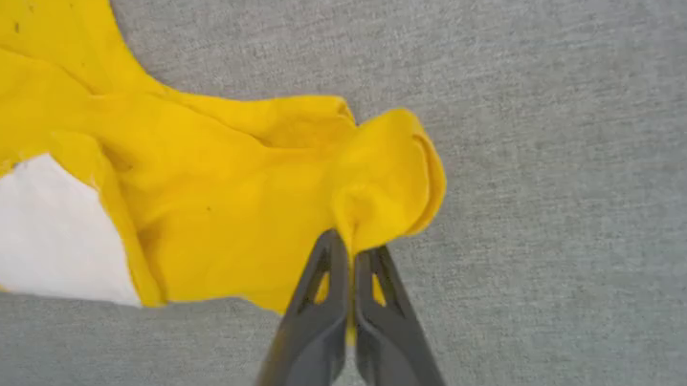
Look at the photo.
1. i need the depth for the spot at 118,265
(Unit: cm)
14.2cm
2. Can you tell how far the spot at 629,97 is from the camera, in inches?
4.9in
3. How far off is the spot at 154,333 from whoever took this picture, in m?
0.187m
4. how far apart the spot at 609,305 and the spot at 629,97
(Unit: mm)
60mm
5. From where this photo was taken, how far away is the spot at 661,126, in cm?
12.4cm
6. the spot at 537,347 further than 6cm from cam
Yes
